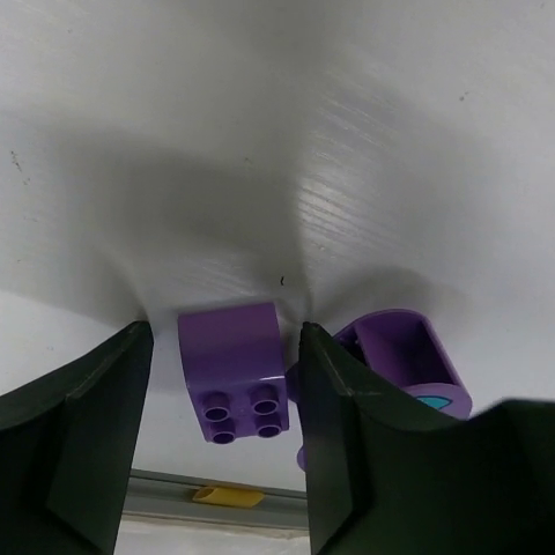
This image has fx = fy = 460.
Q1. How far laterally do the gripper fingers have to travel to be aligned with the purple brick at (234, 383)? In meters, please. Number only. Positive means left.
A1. -0.006

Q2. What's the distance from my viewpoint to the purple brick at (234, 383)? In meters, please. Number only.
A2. 0.137

